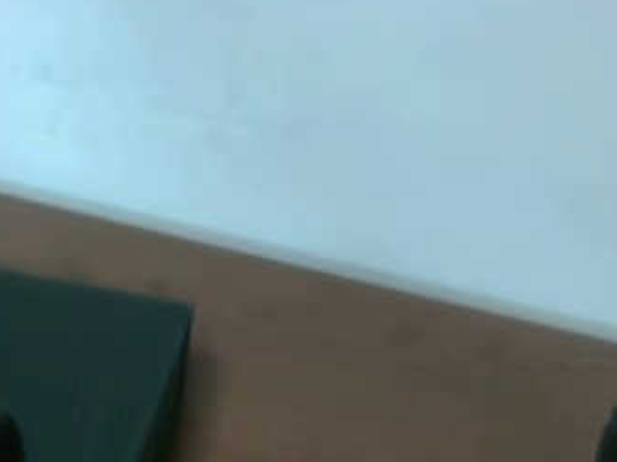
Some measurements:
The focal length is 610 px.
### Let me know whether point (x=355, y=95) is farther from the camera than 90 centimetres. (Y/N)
N.

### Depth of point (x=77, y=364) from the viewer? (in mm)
Around 350 millimetres.

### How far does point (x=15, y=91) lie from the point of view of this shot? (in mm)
Around 648 millimetres.

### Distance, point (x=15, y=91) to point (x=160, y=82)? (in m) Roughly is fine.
Around 0.17 metres.

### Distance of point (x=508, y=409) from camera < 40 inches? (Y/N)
Y.

